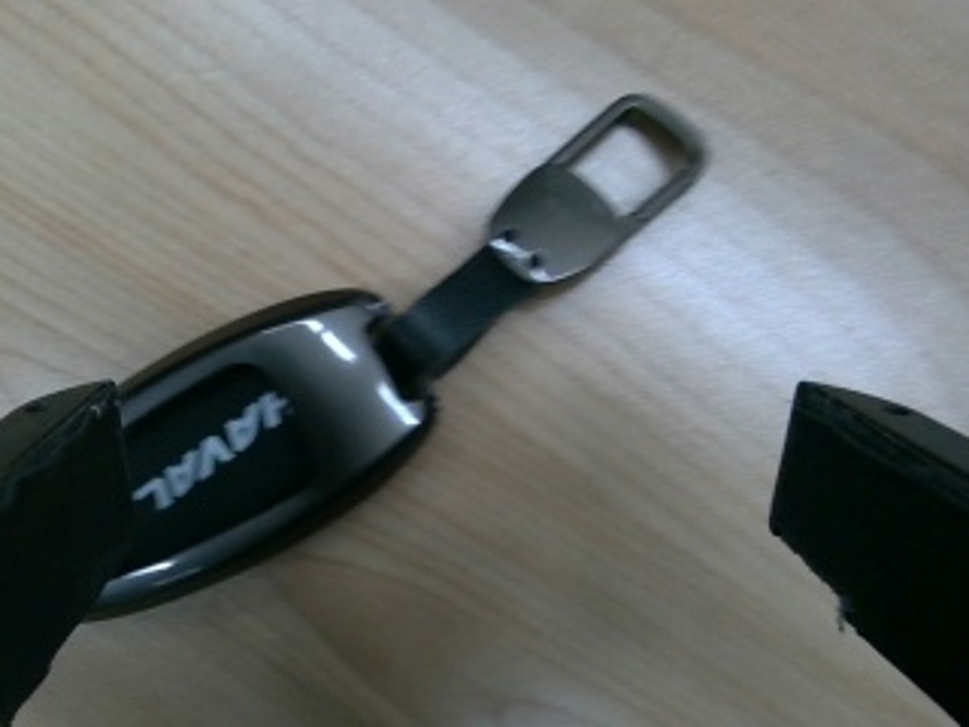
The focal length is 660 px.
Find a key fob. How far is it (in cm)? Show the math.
Pixel: (271, 425)
Edge pixels: (185, 350), (284, 548)
Size in pixels = sqrt((284 - 185)^2 + (548 - 350)^2) = 221 px
True size: about 4.2 cm
Depth = focal length * true size / size in pixels = 660 * 4.2 / 221 = 12.5 cm
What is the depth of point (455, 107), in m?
0.131
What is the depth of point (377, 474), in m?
0.119
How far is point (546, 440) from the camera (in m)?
0.131
